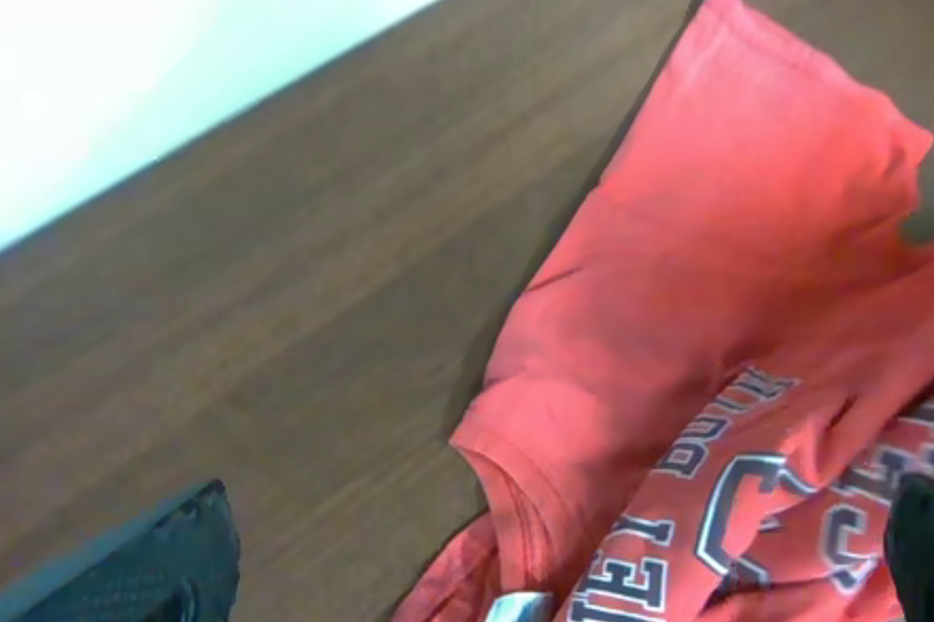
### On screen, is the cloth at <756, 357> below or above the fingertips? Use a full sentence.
The cloth at <756, 357> appears above the fingertips in the camera image.

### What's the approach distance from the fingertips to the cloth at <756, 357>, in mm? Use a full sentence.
The forward distance from the fingertips along the gripper's axis to the cloth at <756, 357> is 267 mm.

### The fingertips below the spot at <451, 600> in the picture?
No.

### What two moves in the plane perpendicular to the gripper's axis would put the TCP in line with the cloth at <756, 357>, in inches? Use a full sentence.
Aligning the claw with the cloth at <756, 357> in the gripper frame takes 4.3 in right and 5.9 in down.

